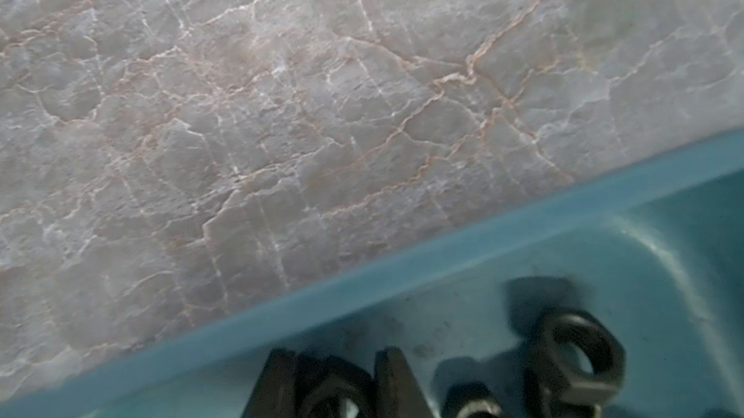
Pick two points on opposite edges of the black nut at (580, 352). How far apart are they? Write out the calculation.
True size ≈ 2.3 cm
Edges: (547, 387), (605, 328)
Size in the image = √((605 − 547)² + (387 − 328)²) = 83 px
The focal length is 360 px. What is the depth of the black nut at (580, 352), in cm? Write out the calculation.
Distance from the camera = focal length × true size ÷ size in the image = 360 × 2.3 ÷ 83 = 10.0 cm
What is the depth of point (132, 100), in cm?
13.2
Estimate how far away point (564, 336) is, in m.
0.106
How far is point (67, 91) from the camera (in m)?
0.134
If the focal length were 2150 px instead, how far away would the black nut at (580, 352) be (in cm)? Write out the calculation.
Distance from the camera = focal length × true size ÷ size in the image = 2150 × 2.3 ÷ 83 = 59.6 cm
